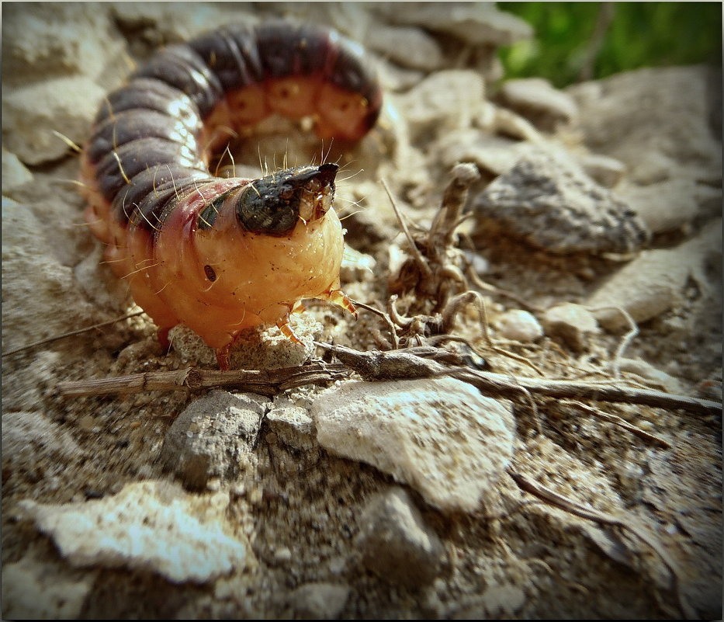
The white rock at (146, 531) — real length (millimeters)? No need to be exact. Answer in JSON.
=> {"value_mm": 18}
